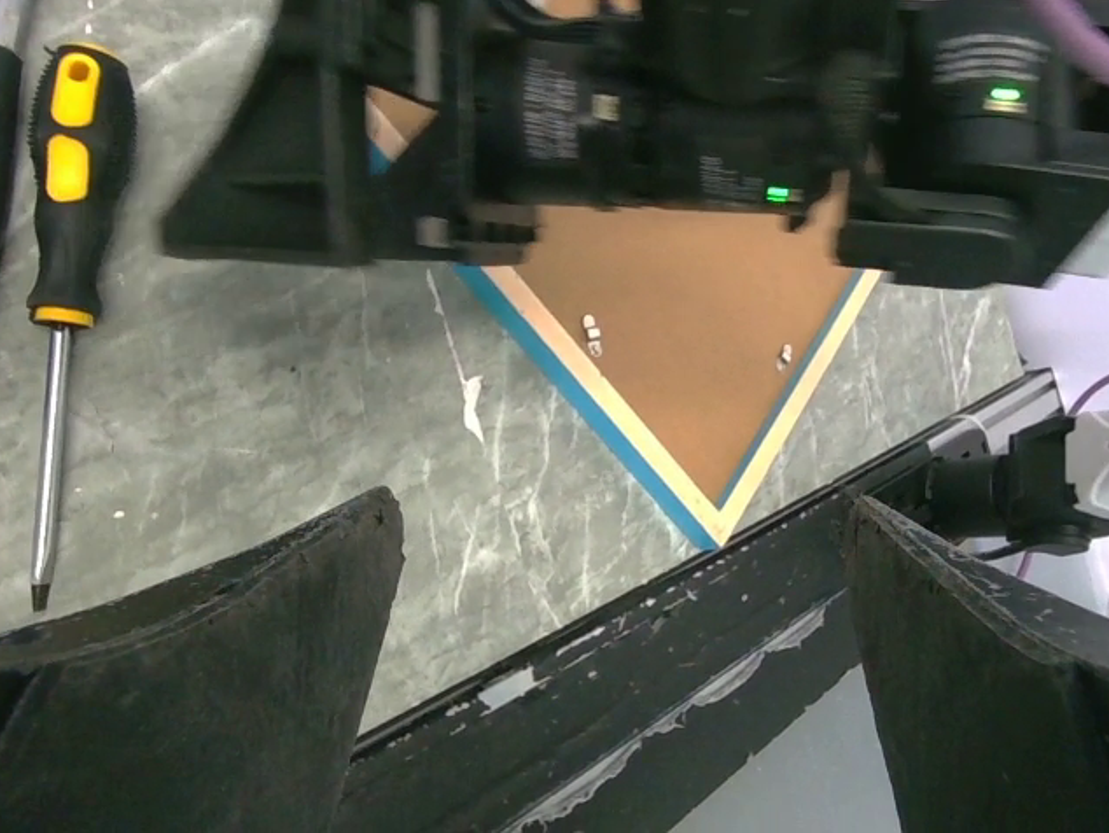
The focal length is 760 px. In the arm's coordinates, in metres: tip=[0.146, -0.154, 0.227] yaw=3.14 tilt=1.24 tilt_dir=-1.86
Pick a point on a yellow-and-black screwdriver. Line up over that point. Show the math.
Yellow-and-black screwdriver: pixel (81, 133)
Where the gripper would land: (302, 555)
Offset right in the image ≈ -0.099 m
Offset up in the image ≈ 0.137 m
Image right, in the arm's axes = (cos(yaw), sin(yaw)) = (cos(3.14), sin(3.14)) = (-1.000, 0.002)
Image up, in the arm's axes = (-sin(yaw), cos(yaw)) = (-0.002, -1.000)
Move = offset right · image right + offset up · image up = -0.099 · (-1.000, 0.002) + 0.137 · (-0.002, -1.000) = (0.099, -0.137) m
Goal = tip + move = (0.146, -0.154) + (0.099, -0.137) = (0.245, -0.291) m
Length of the move = √(0.099² + (-0.137)²) = 0.169 m
Lined up to begin with (within 0.02 m)? 0.169 ≥ 0.02, so no
